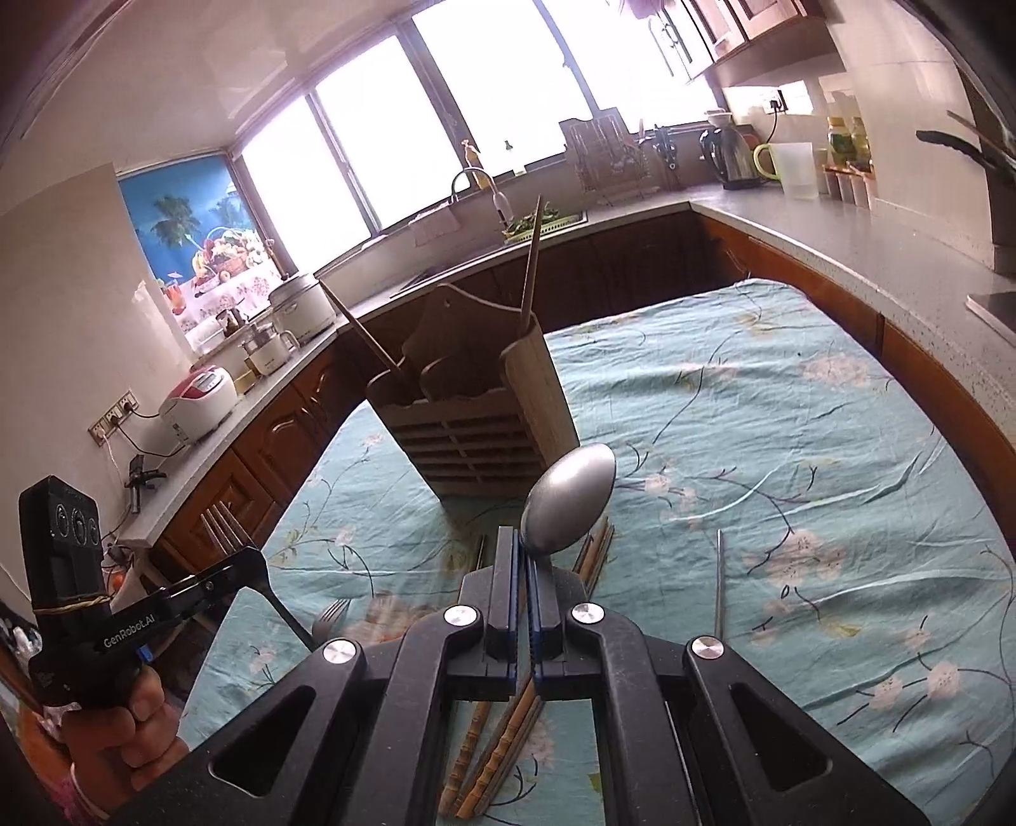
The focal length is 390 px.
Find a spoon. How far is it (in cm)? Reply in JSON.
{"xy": [569, 497], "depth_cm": 10.2}
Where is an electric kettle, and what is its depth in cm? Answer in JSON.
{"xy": [724, 147], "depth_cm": 97.5}
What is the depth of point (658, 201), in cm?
113.8
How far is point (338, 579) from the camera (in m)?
0.34
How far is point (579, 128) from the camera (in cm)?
124.4
